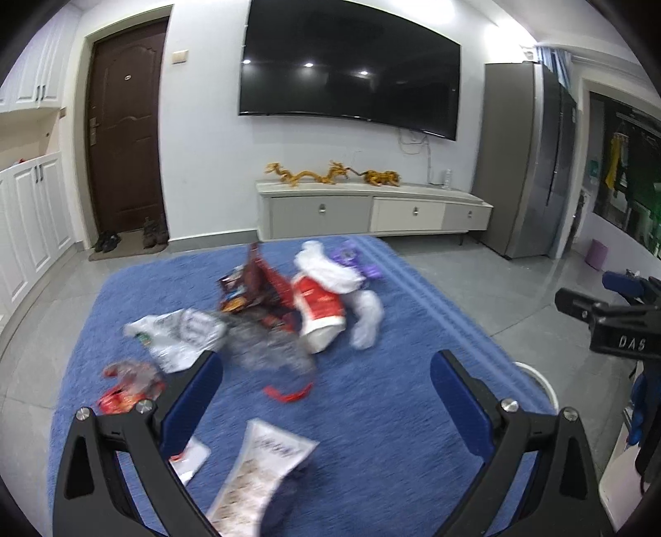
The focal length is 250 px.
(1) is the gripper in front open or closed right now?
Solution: open
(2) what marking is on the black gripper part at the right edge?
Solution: It has the letters DAS printed on it in white.
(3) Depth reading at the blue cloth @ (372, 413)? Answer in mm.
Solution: 216
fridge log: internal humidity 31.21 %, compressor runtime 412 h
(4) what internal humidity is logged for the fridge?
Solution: 31.21 %
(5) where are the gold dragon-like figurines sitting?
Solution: They're on top of the low cabinet, below the wall-mounted TV.
